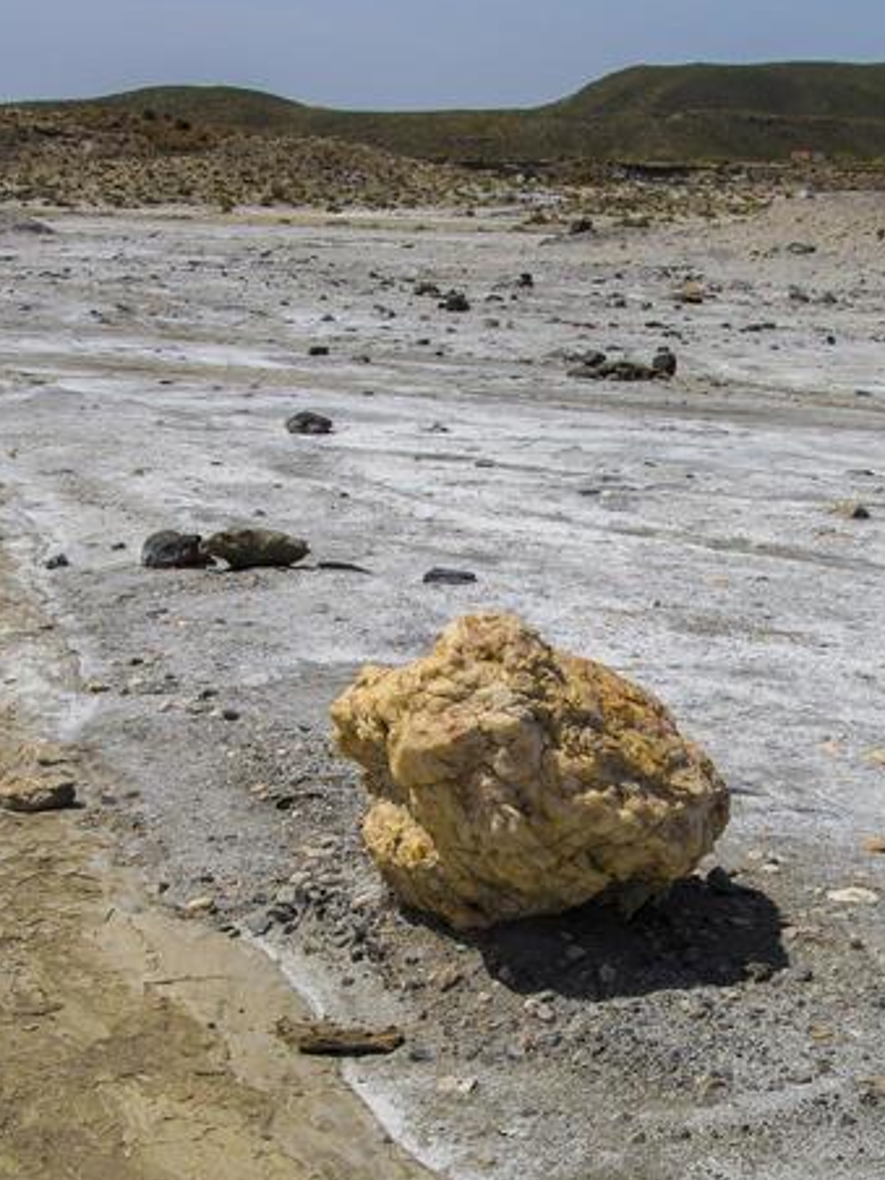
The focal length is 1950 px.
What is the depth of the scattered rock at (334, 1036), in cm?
525.8
